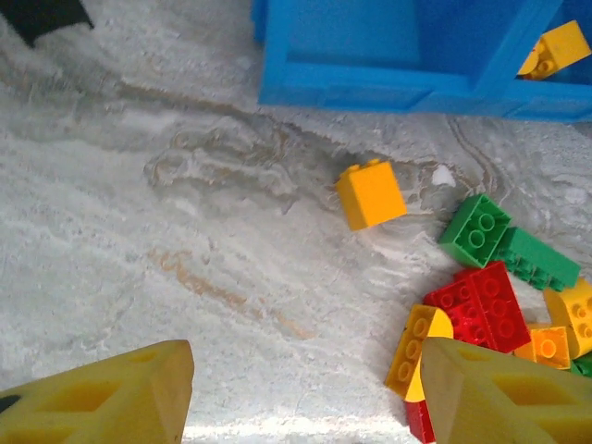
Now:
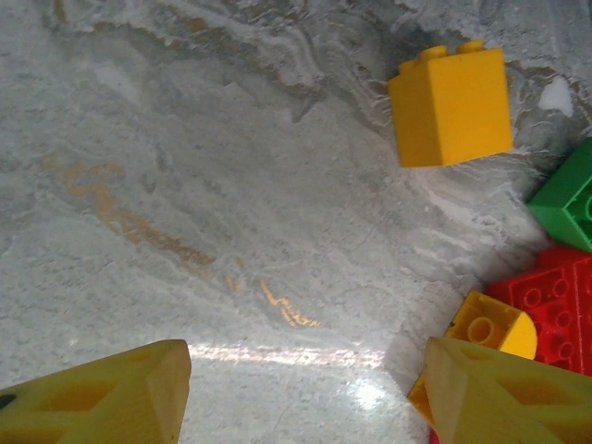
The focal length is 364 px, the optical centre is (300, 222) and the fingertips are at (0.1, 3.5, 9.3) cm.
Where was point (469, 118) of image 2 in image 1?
[377, 200]
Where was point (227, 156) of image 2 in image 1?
[247, 238]
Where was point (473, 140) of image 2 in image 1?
[382, 211]
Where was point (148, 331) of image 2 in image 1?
[210, 349]
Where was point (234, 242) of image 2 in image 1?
[256, 288]
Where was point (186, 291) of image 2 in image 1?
[231, 321]
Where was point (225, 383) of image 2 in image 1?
[260, 380]
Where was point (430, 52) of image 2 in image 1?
[351, 168]
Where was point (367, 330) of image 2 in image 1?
[348, 337]
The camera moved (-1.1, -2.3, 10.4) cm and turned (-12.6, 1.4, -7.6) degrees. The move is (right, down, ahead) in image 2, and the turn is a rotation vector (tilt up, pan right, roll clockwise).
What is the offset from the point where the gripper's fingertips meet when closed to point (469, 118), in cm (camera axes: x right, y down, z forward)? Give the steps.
Match in image 1: (377, 200)
Lens distortion: small
Without the rotation = (377, 200) rotated by (12.6, -1.4, 7.6) degrees = (378, 128)
Shift in x = 378 - 469 = -91 px
Pixels from centre = 378 - 300 = 78 px
Depth = (focal length * move right - pixels from centre * move ahead) / shift = (364 * (-1.1) - 78 * 10.4) / (-91) = (-400.4 - 811.2) / (-91) = -1211.6 / (-91) = 13.3 cm
Right of the camera = (x - centre x) * depth / focal length = (469 - 300) * 13.3 / 364 = 6.2 cm
Down from the camera = (y - centre y) * depth / focal length = (118 - 222) * 13.3 / 364 = -3.8 cm
From the fingertips = (right, down, depth) - fingertips = (6.2, -3.8, 13.3) - (0.1, 3.5, 9.3) = (6.1, -7.3, 4.0) cm
Between the fingers? no
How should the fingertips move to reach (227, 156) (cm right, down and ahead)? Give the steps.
Match in image 1: (247, 238)
Lens distortion: small
Without the rotation = (247, 238) rotated by (12.6, -1.4, 7.6) degrees = (241, 149)
Shift in x = 241 - 227 = 14 px
Pixels from centre = 241 - 300 = -59 px
Depth = (focal length * move right - pixels from centre * move ahead) / shift = (364 * (-1.1) - (-59) * 10.4) / 14 = (-400.4 - (-613.6)) / 14 = 213.2 / 14 = 15.2 cm
Right of the camera = (x - centre x) * depth / focal length = (227 - 300) * 15.2 / 364 = -3.0 cm
Down from the camera = (y - centre y) * depth / focal length = (156 - 222) * 15.2 / 364 = -2.8 cm
From the fingertips = (right, down, depth) - fingertips = (-3.0, -2.8, 15.2) - (0.1, 3.5, 9.3) = (-3.1, -6.3, 5.9) cm
Between the fingers? no
